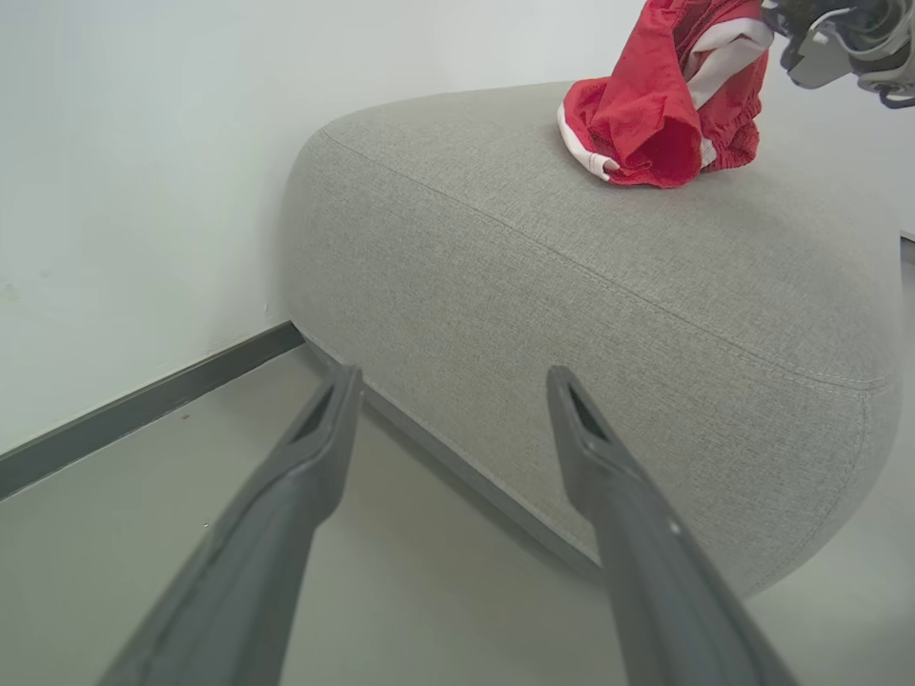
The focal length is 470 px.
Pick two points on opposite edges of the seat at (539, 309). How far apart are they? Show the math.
Real span ≈ 52.0 cm
Edges: (281, 219), (895, 435)
Span in the image = √((895 - 281)² + (435 - 219)²) = 651 px
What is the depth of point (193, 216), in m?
0.463
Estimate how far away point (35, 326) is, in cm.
40.2
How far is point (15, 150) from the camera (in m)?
0.325
